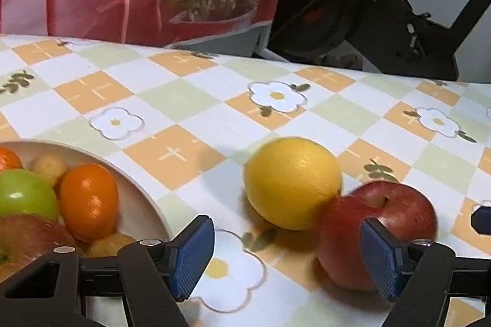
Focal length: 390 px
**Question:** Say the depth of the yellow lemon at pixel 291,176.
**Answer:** Close to 21.8 centimeters.

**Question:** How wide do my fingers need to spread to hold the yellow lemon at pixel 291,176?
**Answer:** About 5.2 centimeters across.

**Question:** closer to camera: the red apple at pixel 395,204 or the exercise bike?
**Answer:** The red apple is closer.

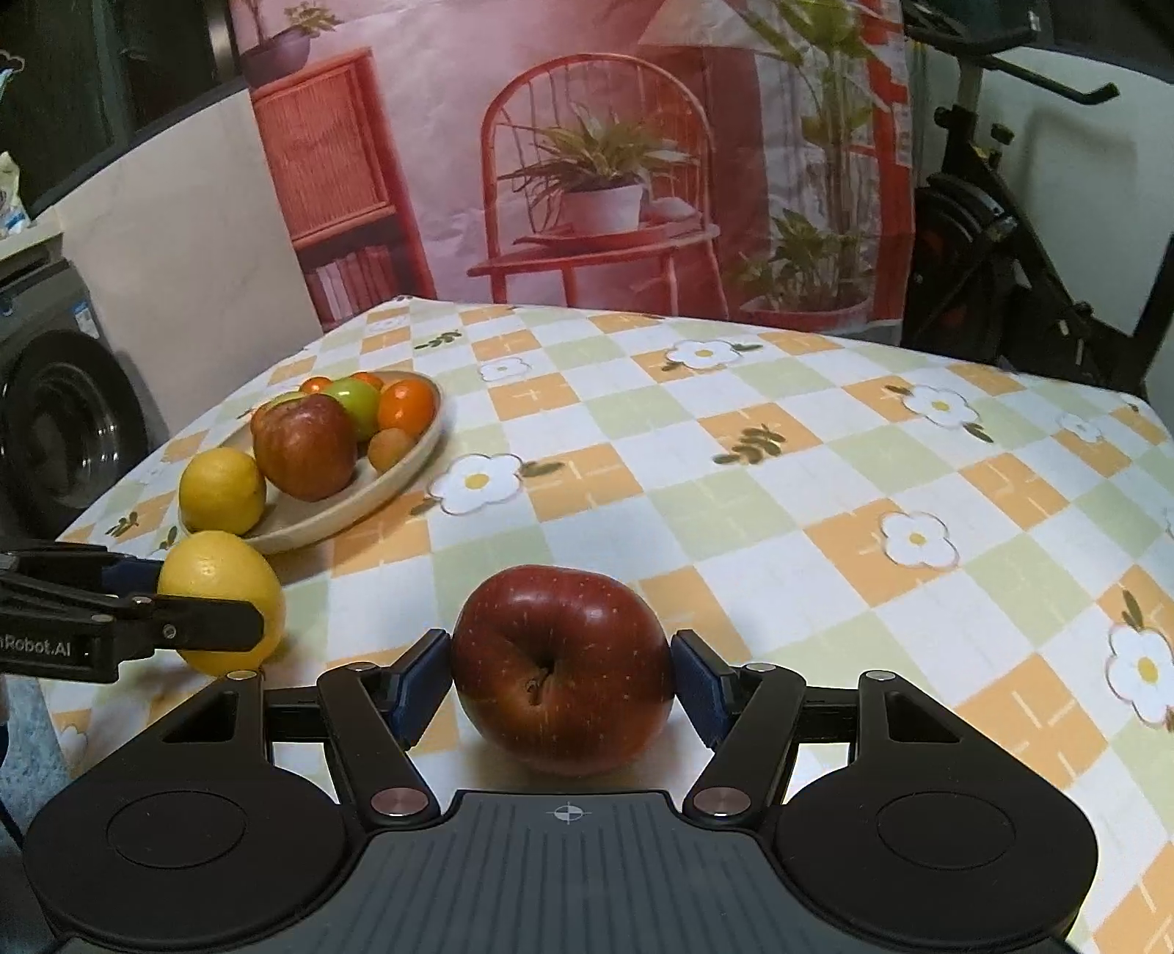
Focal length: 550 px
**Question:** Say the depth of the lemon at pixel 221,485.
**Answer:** Close to 26.7 centimeters.

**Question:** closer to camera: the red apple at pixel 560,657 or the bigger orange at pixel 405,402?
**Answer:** The red apple is closer.

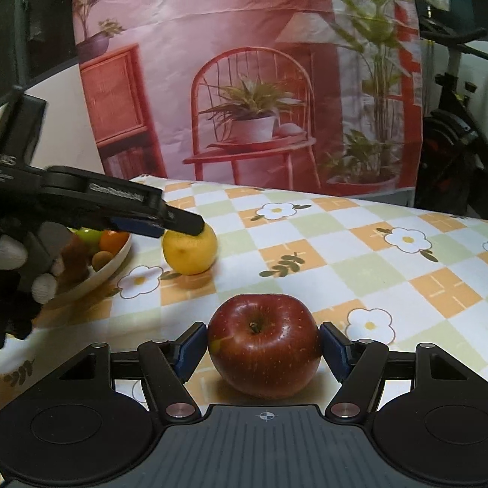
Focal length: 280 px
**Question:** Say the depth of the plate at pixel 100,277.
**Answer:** Close to 26.0 centimeters.

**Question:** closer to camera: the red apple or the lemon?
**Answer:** The red apple is closer.

